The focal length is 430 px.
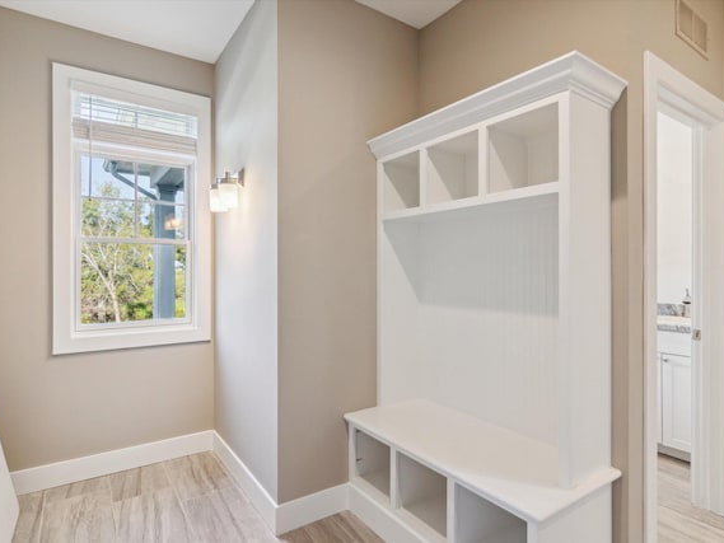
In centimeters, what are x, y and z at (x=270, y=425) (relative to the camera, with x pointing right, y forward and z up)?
(-47, 223, -80)

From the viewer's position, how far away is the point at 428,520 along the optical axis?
196cm

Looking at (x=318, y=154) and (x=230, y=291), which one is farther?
(x=230, y=291)

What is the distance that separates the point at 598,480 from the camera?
1.56 meters

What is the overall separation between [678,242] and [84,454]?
14.7 feet

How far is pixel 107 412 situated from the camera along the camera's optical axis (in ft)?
9.23

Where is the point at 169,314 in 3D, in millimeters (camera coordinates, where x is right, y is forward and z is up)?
(-1382, 3118, -312)

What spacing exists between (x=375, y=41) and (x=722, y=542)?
3157mm

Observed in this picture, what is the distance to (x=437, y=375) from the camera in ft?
8.01

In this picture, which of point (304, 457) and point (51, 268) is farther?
point (51, 268)

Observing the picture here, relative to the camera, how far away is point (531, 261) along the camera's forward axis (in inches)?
77.3

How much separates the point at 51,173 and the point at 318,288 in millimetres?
1828

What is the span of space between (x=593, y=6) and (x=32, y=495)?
3814 mm

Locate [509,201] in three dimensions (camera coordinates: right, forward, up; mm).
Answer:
(598, 1705, 283)

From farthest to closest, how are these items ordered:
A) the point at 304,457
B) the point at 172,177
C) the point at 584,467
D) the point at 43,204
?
the point at 172,177
the point at 43,204
the point at 304,457
the point at 584,467

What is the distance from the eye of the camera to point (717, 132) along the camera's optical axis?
7.09 ft

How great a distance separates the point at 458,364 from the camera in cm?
231

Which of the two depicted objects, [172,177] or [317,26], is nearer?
[317,26]

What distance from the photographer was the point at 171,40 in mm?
2831

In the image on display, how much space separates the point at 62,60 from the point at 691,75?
11.4 ft

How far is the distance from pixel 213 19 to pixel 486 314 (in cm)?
236

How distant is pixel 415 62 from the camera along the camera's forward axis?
267cm

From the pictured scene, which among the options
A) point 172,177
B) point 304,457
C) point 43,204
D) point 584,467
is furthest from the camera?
point 172,177
